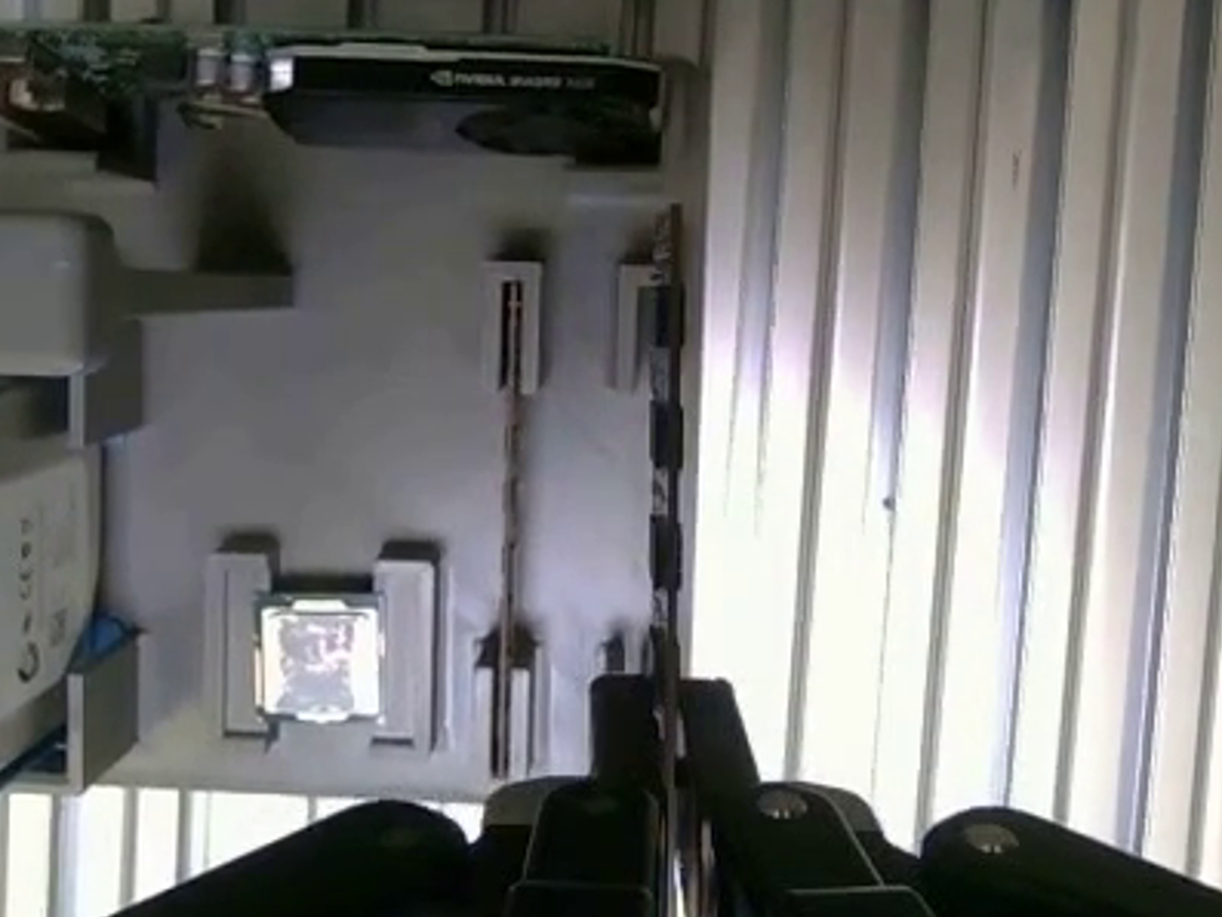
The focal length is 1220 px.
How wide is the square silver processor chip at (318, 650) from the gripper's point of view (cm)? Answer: 3.5 cm
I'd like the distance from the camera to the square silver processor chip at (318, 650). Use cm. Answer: 34.1 cm
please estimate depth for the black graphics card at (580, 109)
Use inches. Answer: 10.9 in
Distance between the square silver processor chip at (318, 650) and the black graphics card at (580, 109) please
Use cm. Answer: 17.0 cm
